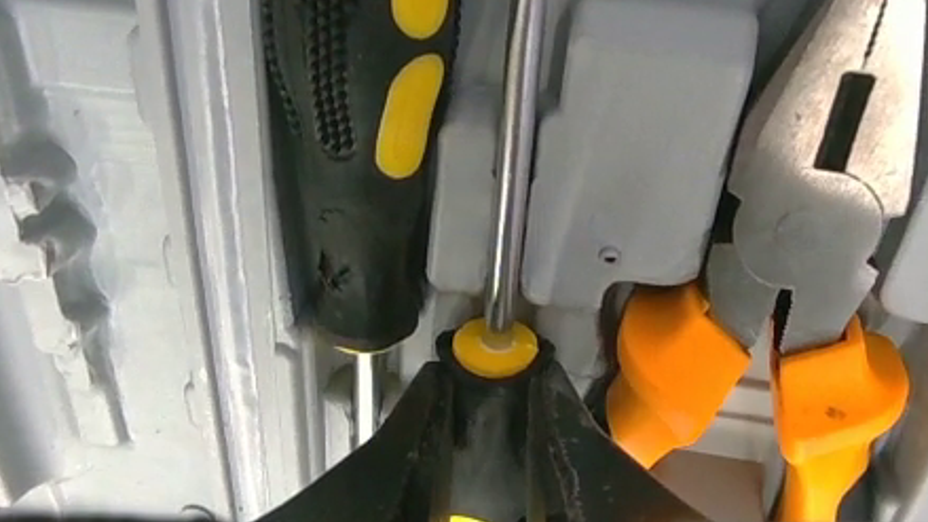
How far the fingers are from the tool case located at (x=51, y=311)? Tell me briefly. Answer: 7 cm from the fingertips.
State the lateral offset of the orange-handled pliers with respect to the gripper tips. Answer in a sentence. Answer: It comes to 4 cm to the right.
